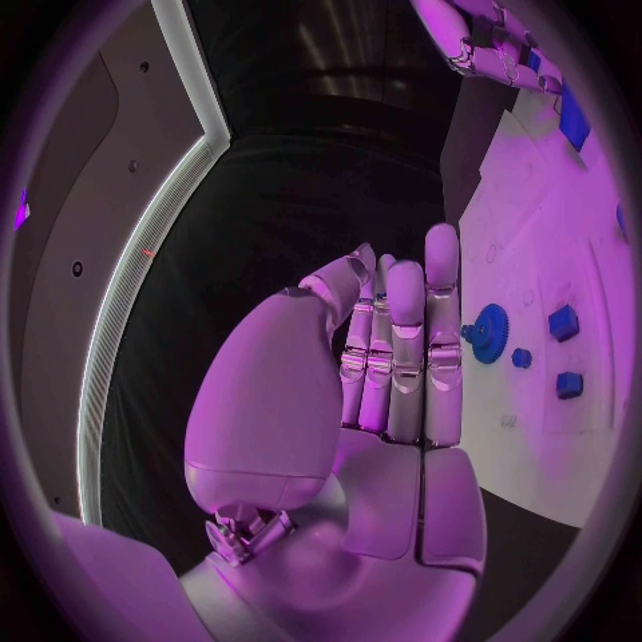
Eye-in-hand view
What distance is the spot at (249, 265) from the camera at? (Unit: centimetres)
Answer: 82.0 cm
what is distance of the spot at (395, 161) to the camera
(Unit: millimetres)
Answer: 858 mm
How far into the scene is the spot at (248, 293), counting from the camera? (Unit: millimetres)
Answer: 777 mm
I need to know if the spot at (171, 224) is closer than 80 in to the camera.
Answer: yes
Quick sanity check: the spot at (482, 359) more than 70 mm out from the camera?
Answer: yes
